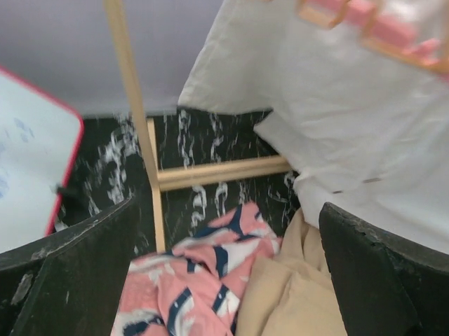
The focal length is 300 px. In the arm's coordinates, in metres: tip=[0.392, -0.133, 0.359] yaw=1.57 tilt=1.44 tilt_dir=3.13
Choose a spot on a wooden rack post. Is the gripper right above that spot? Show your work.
Wooden rack post: at (174, 178)
Where the gripper would land: (206, 301)
Gap right in the picture ≈ -0.059 m
Gap up in the picture ≈ 0.186 m
Picture right, in the arm's axes = (cos(yaw), sin(yaw)) = (cos(1.57), sin(1.57)) = (0.001, 1.000)
Picture up, in the arm's axes = (-sin(yaw), cos(yaw)) = (-1.000, 0.001)
Move = gap right × picture right + gap up × picture up = -0.059 × (0.001, 1.000) + 0.186 × (-1.000, 0.001) = (-0.186, -0.059) m
Target = tip + move = (0.392, -0.133) + (-0.186, -0.059) = (0.206, -0.192) m
Length of the move = √((-0.186)² + (-0.059)²) = 0.195 m
Lined up (within 0.02 m)? 0.195 ≥ 0.02, so no
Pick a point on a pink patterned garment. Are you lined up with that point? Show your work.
Pink patterned garment: at (186, 283)
Where the gripper would land: (206, 301)
Gap right in the picture ≈ -0.027 m
Gap up in the picture ≈ 0.022 m
Picture right, in the arm's axes = (cos(yaw), sin(yaw)) = (cos(1.57), sin(1.57)) = (0.001, 1.000)
Picture up, in the arm's axes = (-sin(yaw), cos(yaw)) = (-1.000, 0.001)
Move = gap right × picture right + gap up × picture up = -0.027 × (0.001, 1.000) + 0.022 × (-1.000, 0.001) = (-0.022, -0.027) m
Target = tip + move = (0.392, -0.133) + (-0.022, -0.027) = (0.370, -0.160) m
Length of the move = √((-0.022)² + (-0.027)²) = 0.035 m
Lined up (within 0.02 m)? 0.035 ≥ 0.02, so no
